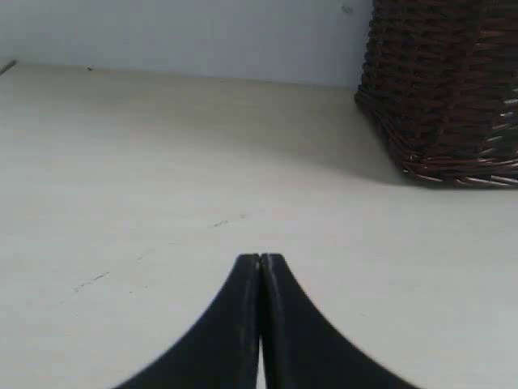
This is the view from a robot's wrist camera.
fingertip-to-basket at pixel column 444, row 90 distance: 36.3cm.
